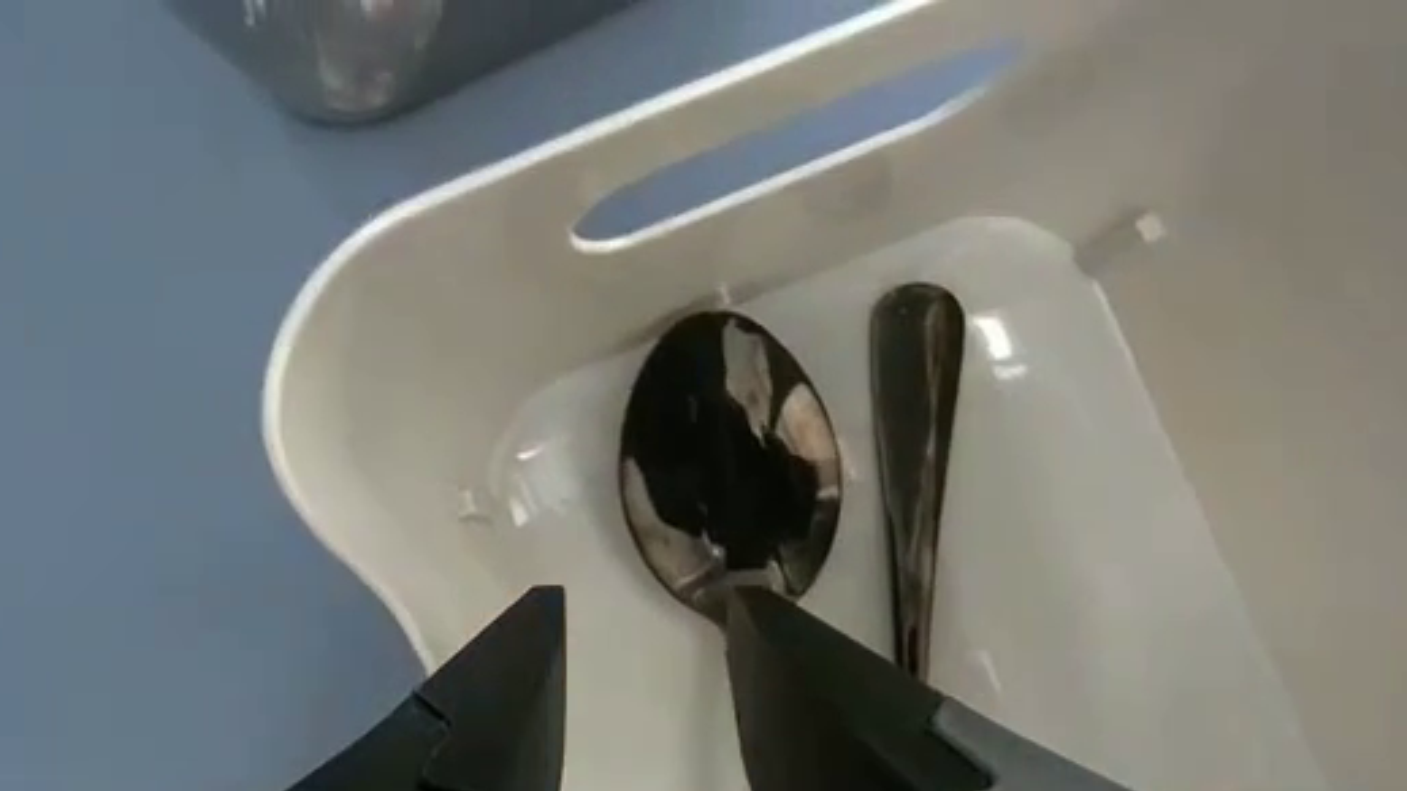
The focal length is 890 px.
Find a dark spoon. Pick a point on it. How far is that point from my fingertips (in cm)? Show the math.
Where the fingertips would meet: at (670, 643), depth ≈ 10.9 cm
Dark spoon: at (730, 488), depth ≈ 15.4 cm
Ahead = object depth - fingertip depth = 15.4 - 10.9 = 4.5 cm
Right of the fingertips ≈ 1.5 cm
Down from the fingertips ≈ -1.9 cm
Total distance = √(ahead² + right² + down²) = √(4.5² + 1.5² + (-1.9)²) = 5.1 cm
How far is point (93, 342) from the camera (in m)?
0.179
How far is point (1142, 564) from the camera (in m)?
0.160
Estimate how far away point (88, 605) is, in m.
0.176
